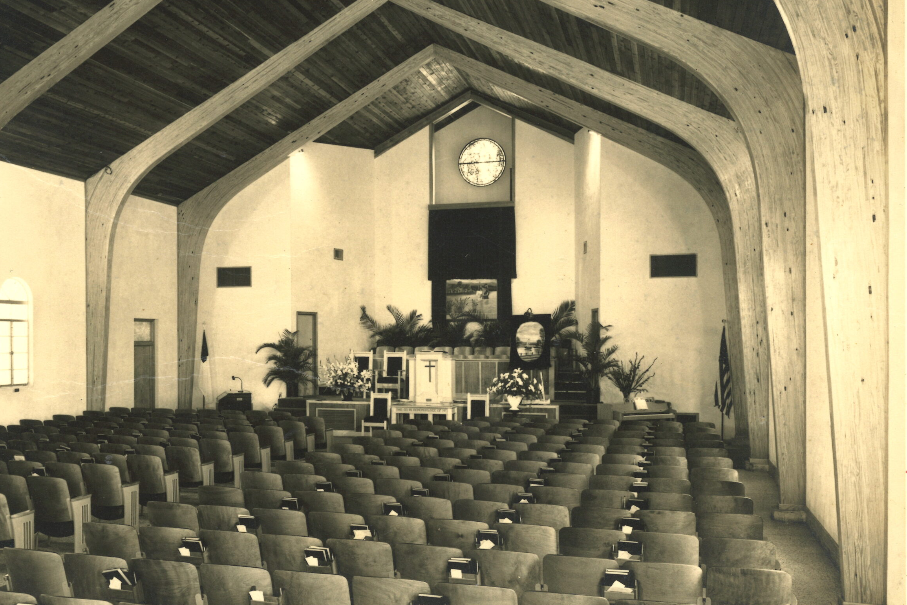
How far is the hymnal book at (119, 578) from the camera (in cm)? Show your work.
Endpoints: (103, 578), (136, 578)
Real size ≈ 18.0 cm
Size in pixels = 136 - 103 = 33 px
Focal length ≈ 830 px
Depth = focal length · real size / size in pixels = 830 · 18.0 / 33 = 452.7 cm
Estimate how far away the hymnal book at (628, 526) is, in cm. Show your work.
Endpoints: (615, 526), (645, 526)
Real size ≈ 21.8 cm
Size in pixels = 645 - 615 = 30 px
Depth = focal length · real size / size in pixels = 830 · 21.8 / 30 = 603.1 cm
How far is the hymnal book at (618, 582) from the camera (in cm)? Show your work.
Endpoints: (600, 584), (636, 584)
Real size ≈ 19.8 cm
Size in pixels = 636 - 600 = 36 px
Depth = focal length · real size / size in pixels = 830 · 19.8 / 36 = 456.5 cm
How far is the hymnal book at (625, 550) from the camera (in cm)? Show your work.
Endpoints: (612, 550), (642, 550)
Real size ≈ 19.4 cm
Size in pixels = 642 - 612 = 30 px
Depth = focal length · real size / size in pixels = 830 · 19.4 / 30 = 536.7 cm
